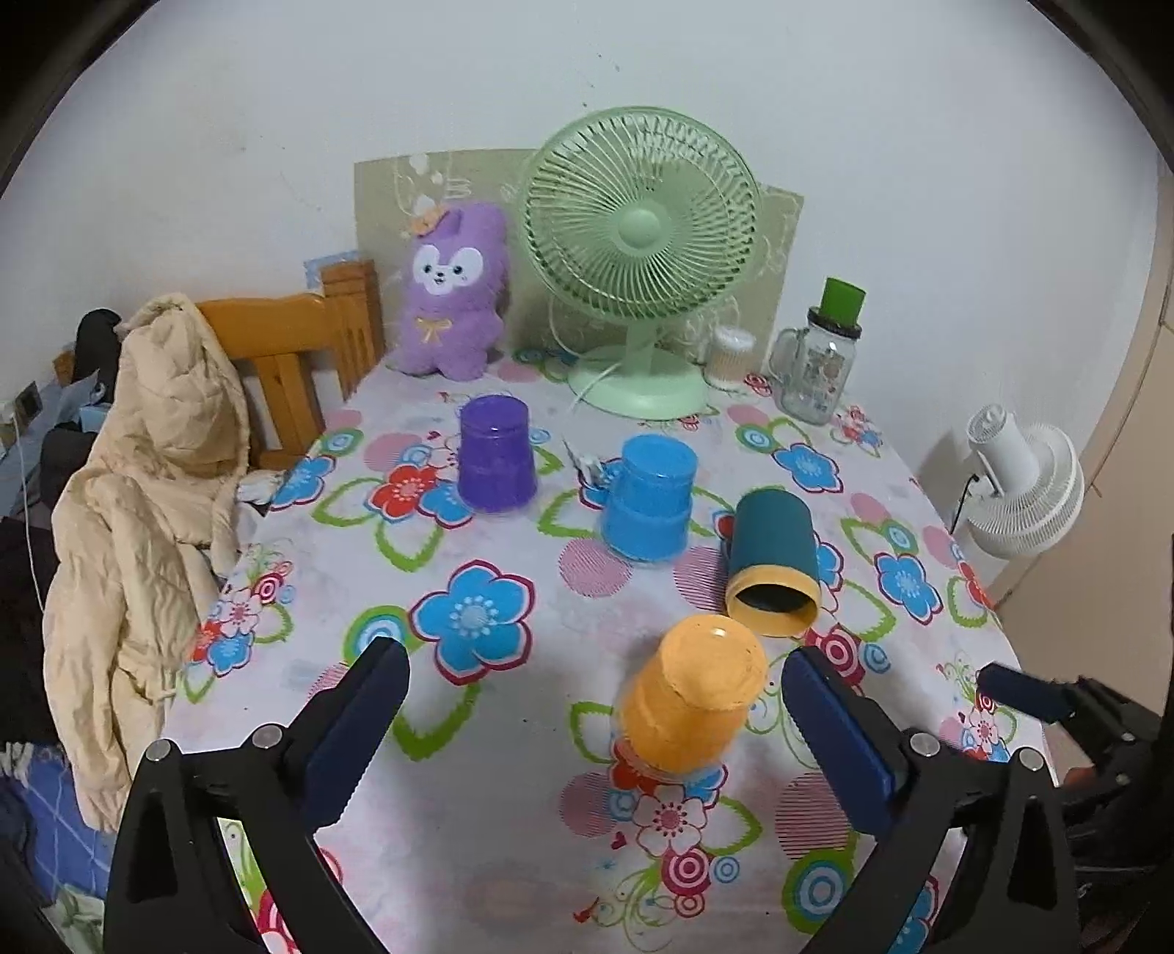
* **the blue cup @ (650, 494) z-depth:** 29.8 centimeters
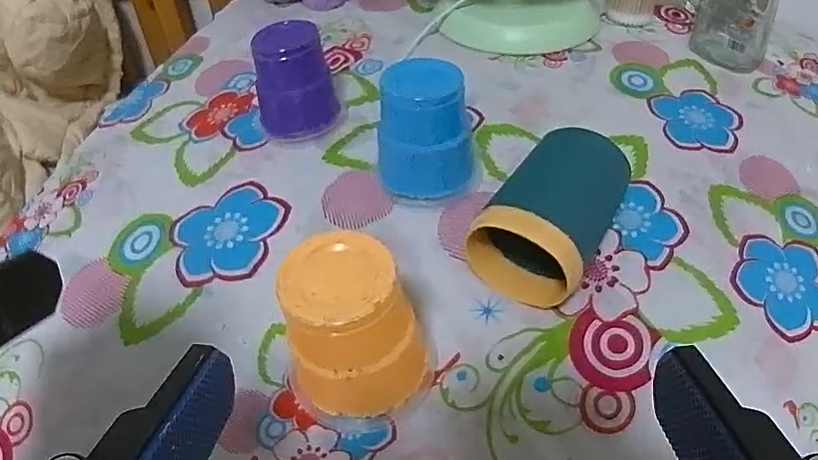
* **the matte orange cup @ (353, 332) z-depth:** 22.0 centimeters
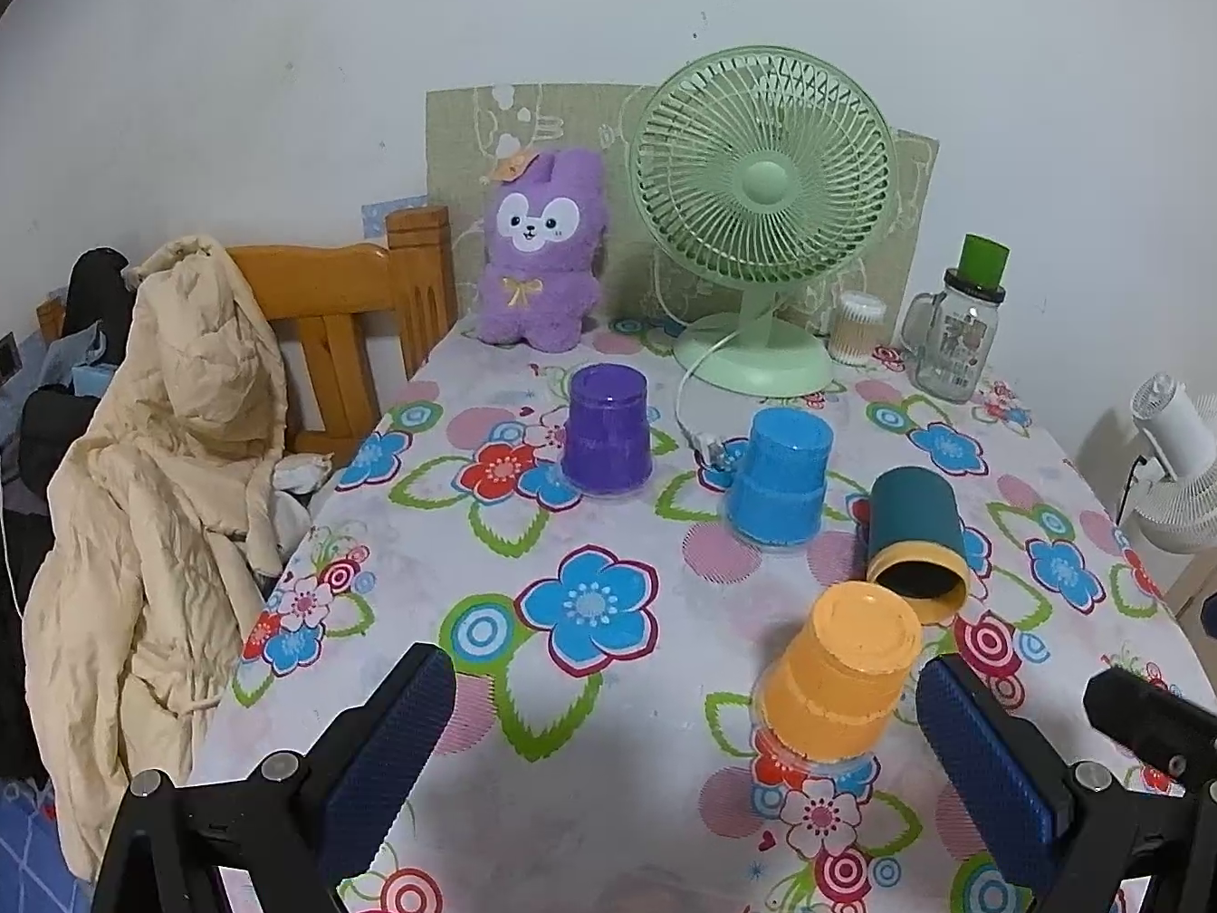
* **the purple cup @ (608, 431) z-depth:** 37.0 centimeters
